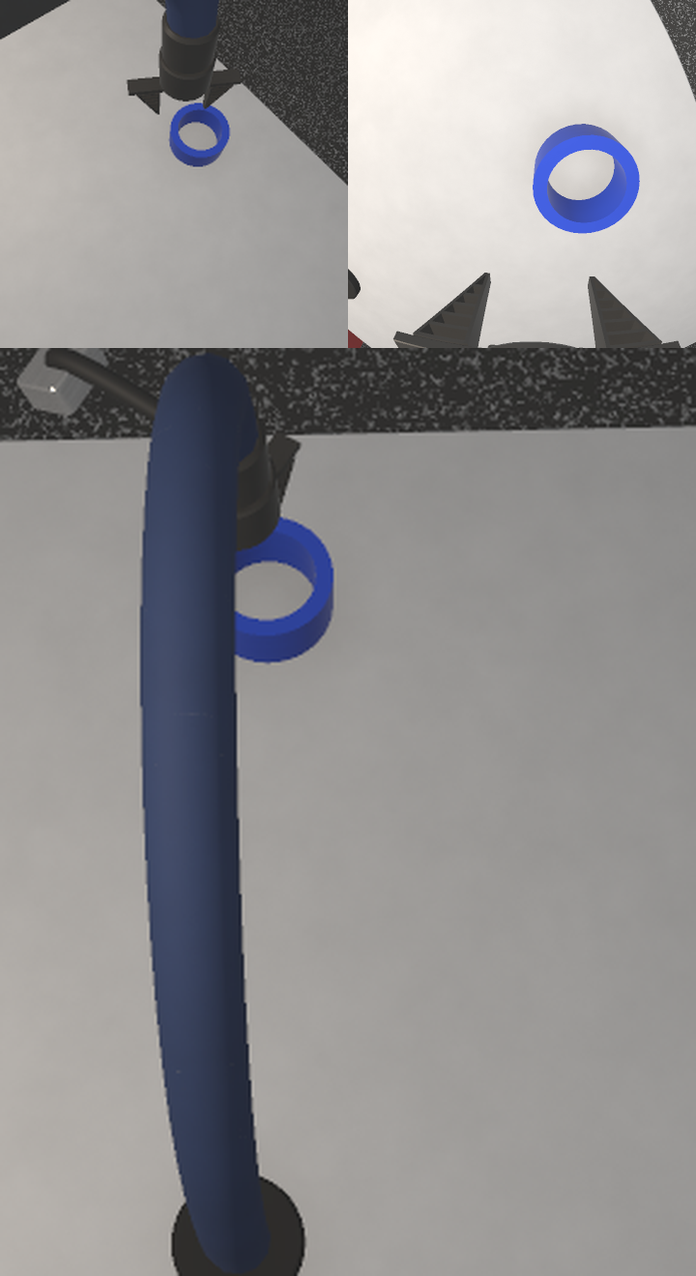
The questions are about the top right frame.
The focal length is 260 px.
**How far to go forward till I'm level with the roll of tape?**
Roughly 0.131 m.

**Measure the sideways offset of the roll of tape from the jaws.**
Right: 0.058 m.

